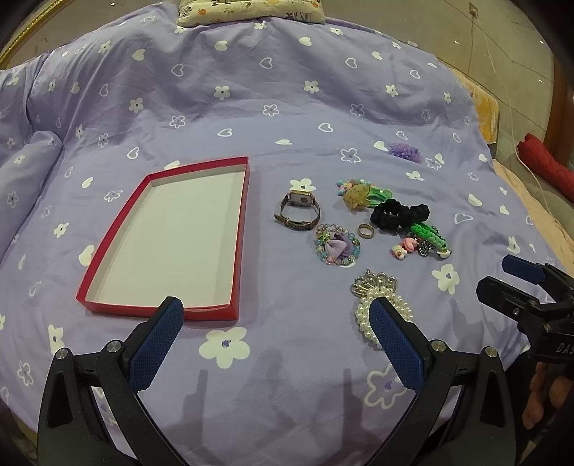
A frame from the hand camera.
> What's the depth to the red tray at pixel 241,229?
About 0.253 meters.
> Depth reading at pixel 388,253?
Its depth is about 0.246 meters.
> So how far away from us is pixel 267,132 in this picture?
Estimated at 0.466 meters.
> Is pixel 161,85 less than 0.17 meters away from where the picture was taken?
No
> Between pixel 373,108 and pixel 424,298, which is at greater depth?
My answer is pixel 373,108.
